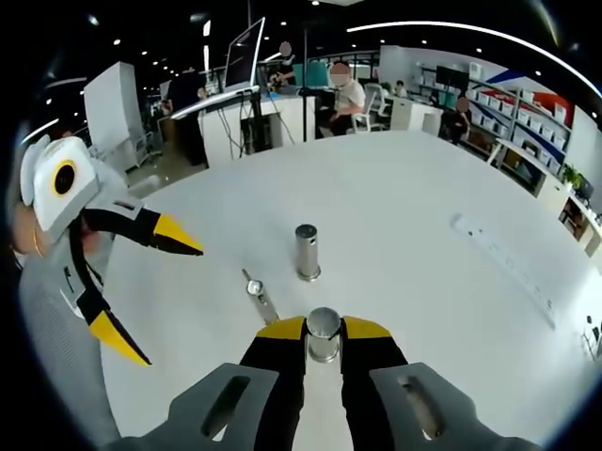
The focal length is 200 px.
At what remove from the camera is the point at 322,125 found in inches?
84.97

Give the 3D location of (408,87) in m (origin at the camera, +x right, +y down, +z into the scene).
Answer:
(2.323, -3.458, 3.521)

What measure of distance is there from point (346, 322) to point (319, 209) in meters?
0.21

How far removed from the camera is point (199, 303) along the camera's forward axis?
18.3 centimetres

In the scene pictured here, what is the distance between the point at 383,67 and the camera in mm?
3451

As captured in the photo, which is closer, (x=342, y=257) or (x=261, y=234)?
(x=342, y=257)

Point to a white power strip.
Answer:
(508, 263)

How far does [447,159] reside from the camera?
0.51m

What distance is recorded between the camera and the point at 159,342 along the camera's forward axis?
141 millimetres

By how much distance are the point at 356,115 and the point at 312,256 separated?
2.33m

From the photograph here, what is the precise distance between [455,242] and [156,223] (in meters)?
0.36

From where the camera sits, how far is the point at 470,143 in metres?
2.92

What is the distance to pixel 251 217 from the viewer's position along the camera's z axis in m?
0.29

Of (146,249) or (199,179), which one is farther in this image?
(199,179)

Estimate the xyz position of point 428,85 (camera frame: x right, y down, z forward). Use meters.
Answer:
(2.703, -3.402, 3.153)

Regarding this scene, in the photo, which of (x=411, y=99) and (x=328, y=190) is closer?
(x=328, y=190)

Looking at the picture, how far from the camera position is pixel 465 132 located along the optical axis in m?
2.69

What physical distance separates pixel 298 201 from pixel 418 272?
206mm
